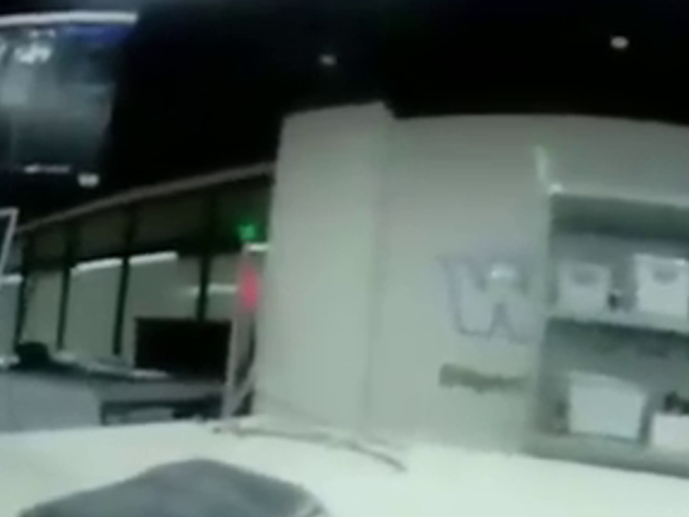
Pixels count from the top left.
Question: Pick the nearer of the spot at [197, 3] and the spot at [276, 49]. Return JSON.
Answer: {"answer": "spot at [197, 3]"}

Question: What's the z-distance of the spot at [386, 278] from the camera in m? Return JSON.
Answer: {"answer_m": 3.13}

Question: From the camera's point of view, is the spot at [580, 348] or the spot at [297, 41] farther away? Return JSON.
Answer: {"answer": "spot at [297, 41]"}

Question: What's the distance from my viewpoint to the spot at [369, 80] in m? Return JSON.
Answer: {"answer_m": 3.55}

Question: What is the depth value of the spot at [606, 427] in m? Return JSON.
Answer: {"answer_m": 2.12}

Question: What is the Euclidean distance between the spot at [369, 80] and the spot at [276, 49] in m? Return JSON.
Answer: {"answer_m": 0.69}

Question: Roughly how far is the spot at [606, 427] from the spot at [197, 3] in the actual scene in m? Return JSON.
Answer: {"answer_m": 3.25}

